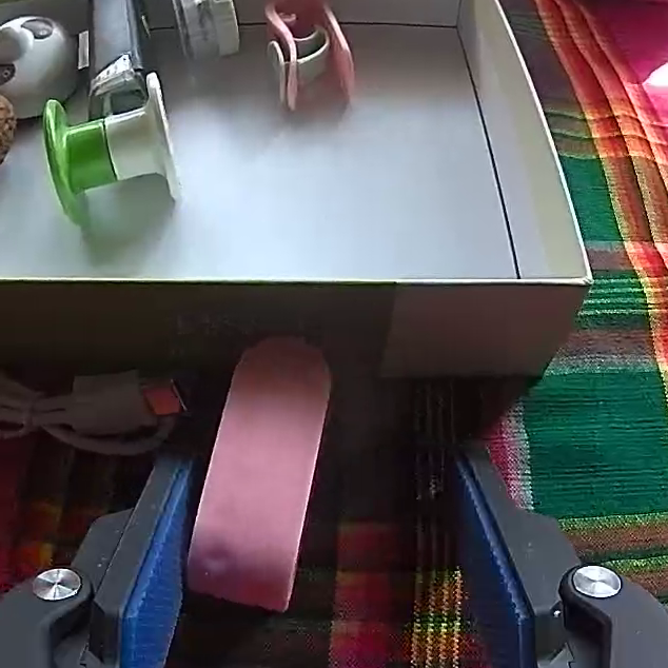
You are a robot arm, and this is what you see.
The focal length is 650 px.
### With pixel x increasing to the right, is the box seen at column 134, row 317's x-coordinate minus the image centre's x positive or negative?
negative

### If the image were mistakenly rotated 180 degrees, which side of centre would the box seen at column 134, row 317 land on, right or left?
right

